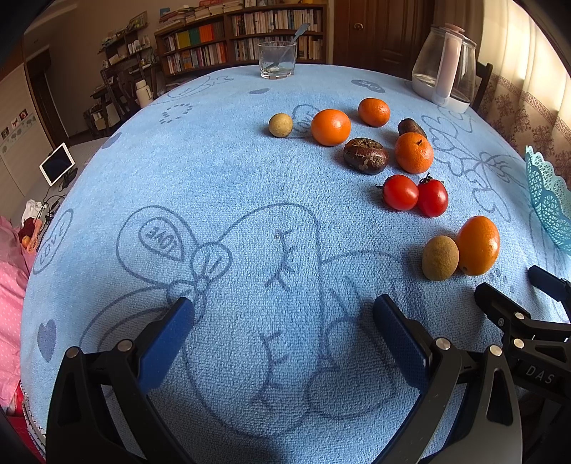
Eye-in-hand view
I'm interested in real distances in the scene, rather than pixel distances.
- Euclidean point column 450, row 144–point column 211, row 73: 50 centimetres
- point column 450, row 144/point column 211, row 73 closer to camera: point column 450, row 144
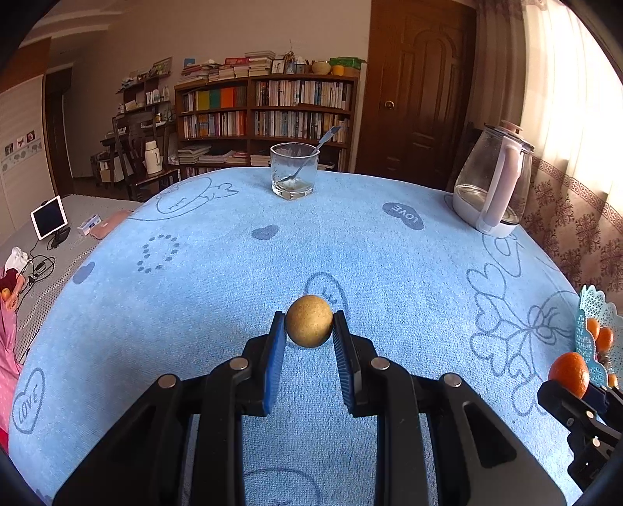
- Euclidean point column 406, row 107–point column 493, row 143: 162 centimetres
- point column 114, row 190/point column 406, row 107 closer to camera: point column 406, row 107
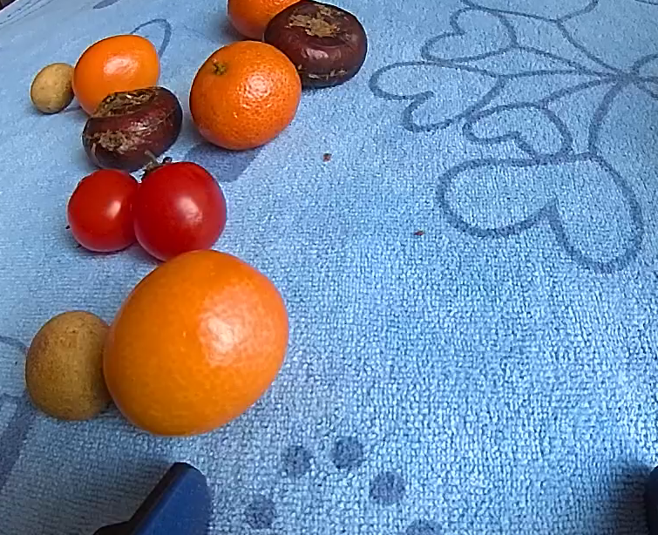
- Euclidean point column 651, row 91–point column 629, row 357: 13 centimetres
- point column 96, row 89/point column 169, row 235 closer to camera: point column 169, row 235
